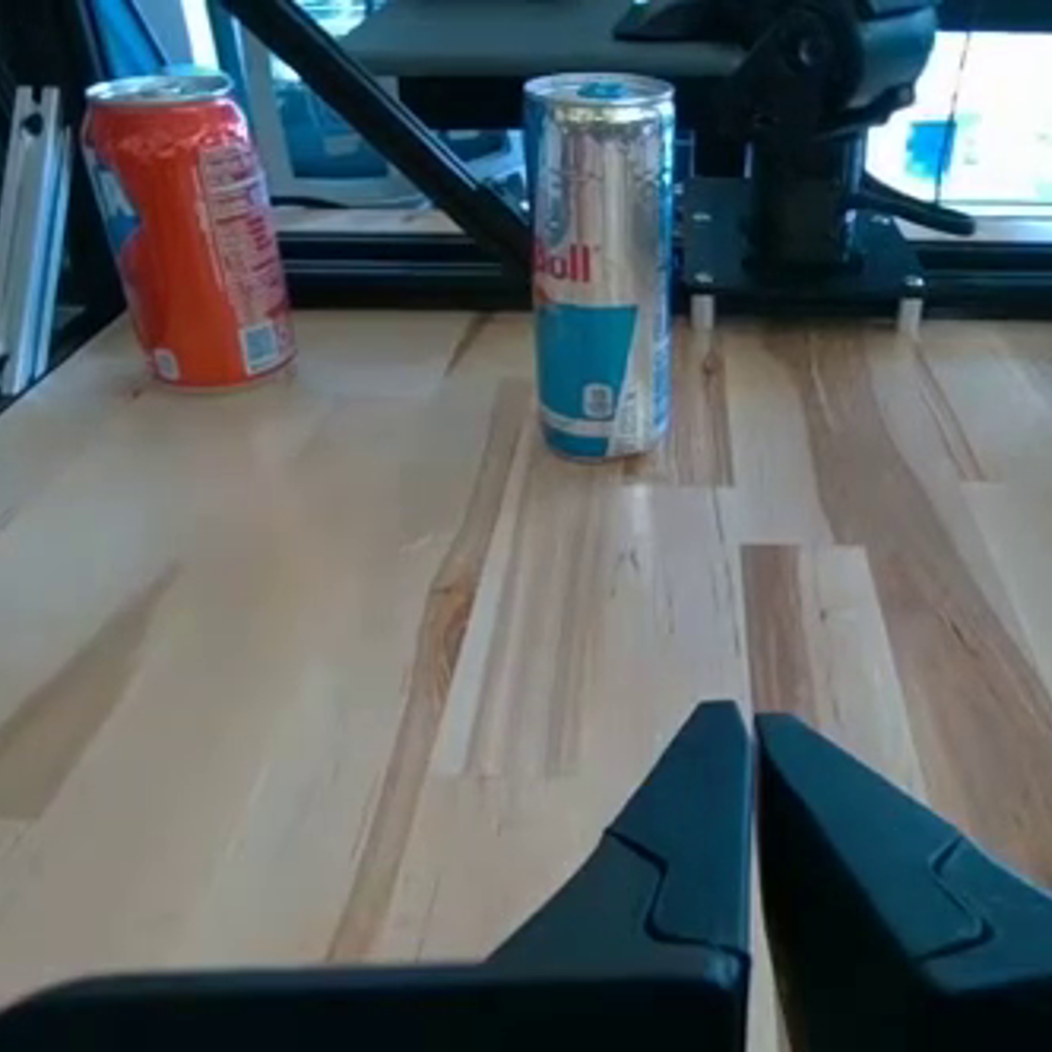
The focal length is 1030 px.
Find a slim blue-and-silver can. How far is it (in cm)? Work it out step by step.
Location: (600, 115)
Edges: (537, 266), (667, 266)
Span in the image = 667 - 537 = 130 px
Physical span ≈ 4.7 cm
Depth = focal length · physical span / span in the image = 1030 · 4.7 / 130 = 37.2 cm
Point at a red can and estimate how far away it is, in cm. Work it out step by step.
Location: (169, 153)
Edges: (111, 249), (268, 208)
Span in the image = √((268 - 111)² + (249 - 208)²) = 162 px
Physical span ≈ 6.4 cm
Depth = focal length · physical span / span in the image = 1030 · 6.4 / 162 = 40.7 cm
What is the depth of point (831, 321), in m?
0.540
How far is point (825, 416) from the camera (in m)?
0.449
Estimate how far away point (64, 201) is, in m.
0.480
